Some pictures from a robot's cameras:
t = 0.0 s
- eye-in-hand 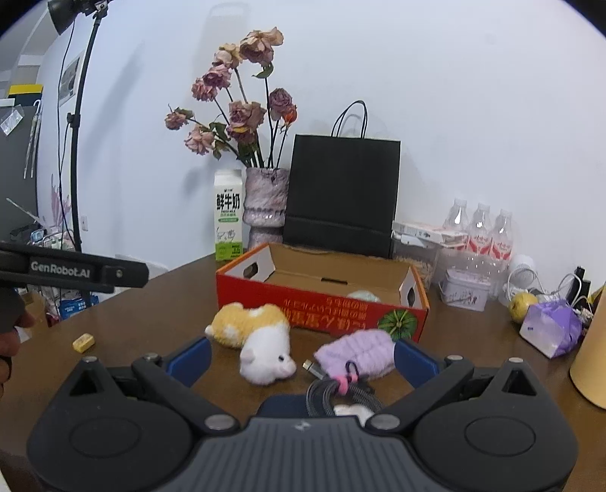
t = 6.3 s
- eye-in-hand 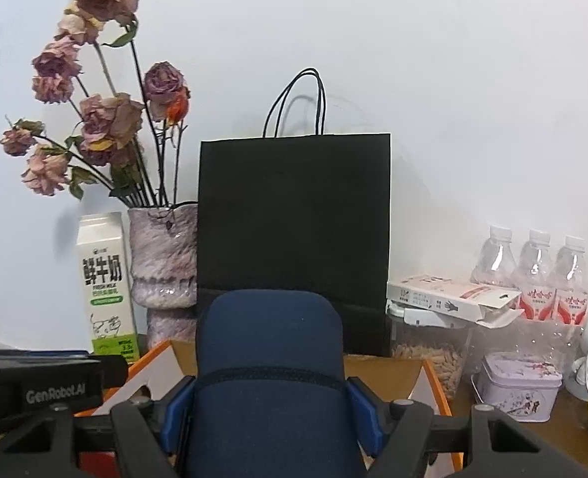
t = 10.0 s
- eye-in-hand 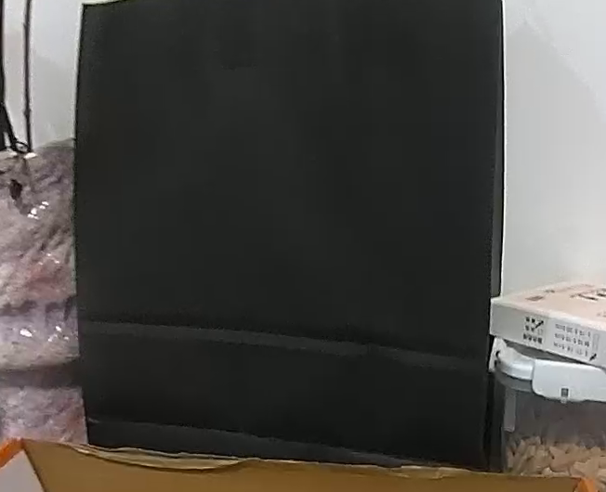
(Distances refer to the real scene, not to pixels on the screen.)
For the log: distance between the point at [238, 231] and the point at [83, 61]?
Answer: about 14.8 cm
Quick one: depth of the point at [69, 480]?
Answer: about 37.8 cm
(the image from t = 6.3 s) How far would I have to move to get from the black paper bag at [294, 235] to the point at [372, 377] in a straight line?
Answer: about 19.4 cm
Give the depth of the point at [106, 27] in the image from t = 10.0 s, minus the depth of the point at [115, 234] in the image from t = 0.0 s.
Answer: -76.0 cm
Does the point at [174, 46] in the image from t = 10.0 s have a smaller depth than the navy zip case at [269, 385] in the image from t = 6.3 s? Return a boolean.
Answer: false
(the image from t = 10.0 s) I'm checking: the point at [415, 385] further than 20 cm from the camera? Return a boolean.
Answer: true
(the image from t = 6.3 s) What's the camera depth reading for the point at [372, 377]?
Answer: about 40.9 cm
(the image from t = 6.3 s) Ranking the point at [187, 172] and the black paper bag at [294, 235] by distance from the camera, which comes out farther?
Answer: the point at [187, 172]
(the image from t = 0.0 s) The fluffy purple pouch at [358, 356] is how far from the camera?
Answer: about 30.7 cm
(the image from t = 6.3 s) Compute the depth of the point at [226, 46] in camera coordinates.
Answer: about 56.0 cm
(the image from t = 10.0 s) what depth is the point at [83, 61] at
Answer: about 39.9 cm
